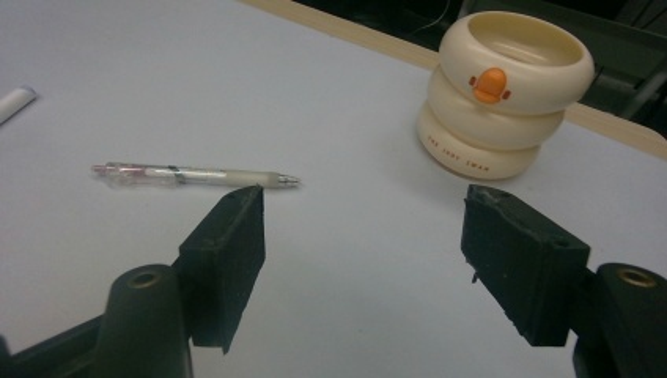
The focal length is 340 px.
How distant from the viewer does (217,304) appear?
0.227 ft

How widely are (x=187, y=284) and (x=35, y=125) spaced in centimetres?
29.9

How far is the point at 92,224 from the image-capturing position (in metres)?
0.219

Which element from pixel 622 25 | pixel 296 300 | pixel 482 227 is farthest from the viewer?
pixel 622 25

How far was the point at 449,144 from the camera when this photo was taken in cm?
25.8

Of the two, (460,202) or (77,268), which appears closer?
(77,268)

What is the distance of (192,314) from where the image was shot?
0.070 meters

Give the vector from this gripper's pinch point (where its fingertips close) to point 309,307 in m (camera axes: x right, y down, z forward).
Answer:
(-0.022, 0.060, 0.084)

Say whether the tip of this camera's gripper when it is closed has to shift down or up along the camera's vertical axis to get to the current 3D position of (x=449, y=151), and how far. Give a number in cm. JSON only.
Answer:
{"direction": "up", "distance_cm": 3.7}

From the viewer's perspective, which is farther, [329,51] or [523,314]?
[329,51]

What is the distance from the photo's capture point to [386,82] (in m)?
0.359

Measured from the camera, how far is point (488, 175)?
0.260 meters

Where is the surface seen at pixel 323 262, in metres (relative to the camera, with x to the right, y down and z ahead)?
(-0.006, 0.046, 0.217)

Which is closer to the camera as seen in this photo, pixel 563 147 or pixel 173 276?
pixel 173 276

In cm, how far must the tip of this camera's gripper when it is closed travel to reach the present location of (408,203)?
14.9

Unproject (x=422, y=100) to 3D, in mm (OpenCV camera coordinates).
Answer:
(91, -90, 345)

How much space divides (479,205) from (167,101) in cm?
29.7

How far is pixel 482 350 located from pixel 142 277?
187 millimetres

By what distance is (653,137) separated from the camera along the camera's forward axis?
14.31 inches

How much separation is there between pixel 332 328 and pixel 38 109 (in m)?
0.300

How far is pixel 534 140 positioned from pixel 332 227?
0.154 metres

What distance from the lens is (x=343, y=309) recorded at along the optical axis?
198 millimetres

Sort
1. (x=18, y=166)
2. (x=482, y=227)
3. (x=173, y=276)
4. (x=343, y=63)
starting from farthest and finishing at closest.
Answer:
1. (x=343, y=63)
2. (x=18, y=166)
3. (x=482, y=227)
4. (x=173, y=276)

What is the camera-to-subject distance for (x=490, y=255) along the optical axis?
0.088m

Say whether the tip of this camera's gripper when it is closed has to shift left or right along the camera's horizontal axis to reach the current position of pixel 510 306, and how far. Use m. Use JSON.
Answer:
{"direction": "right", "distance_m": 0.033}

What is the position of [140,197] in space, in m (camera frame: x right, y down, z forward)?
(-0.133, 0.006, 0.236)

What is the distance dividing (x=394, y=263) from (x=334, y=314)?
0.052 m
